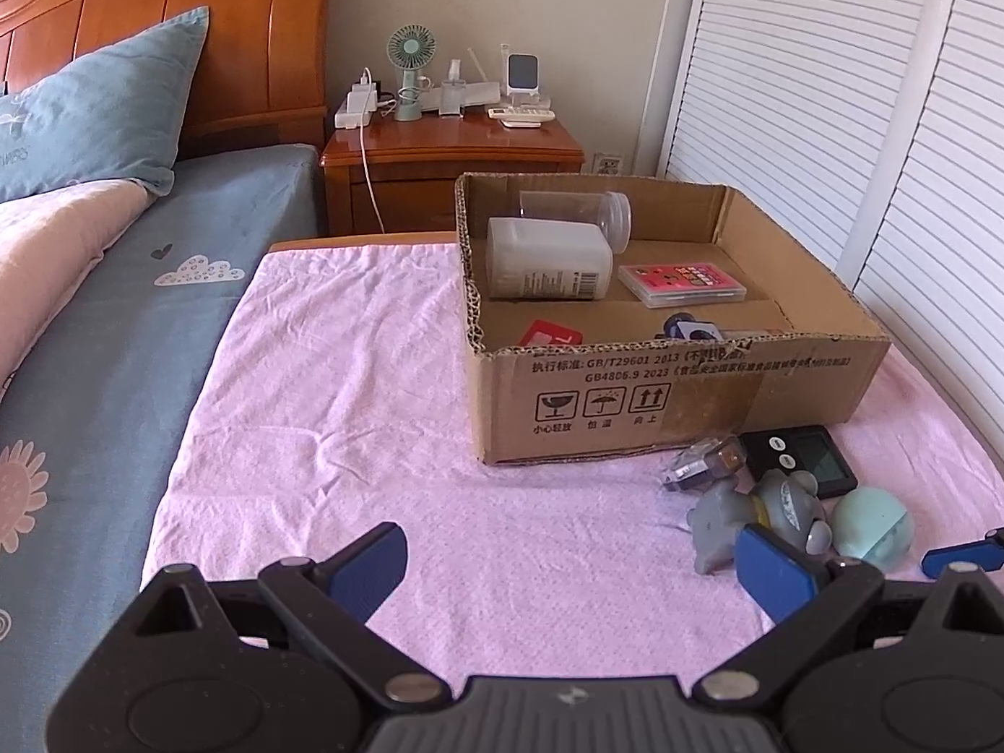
farther of the wooden nightstand seen at [415, 159] and the white bottle seen at [551, 260]: The wooden nightstand
grip width for the white bottle seen at [551, 260]: 86 mm
the small fan seen at [411, 48] depth value: 874 mm
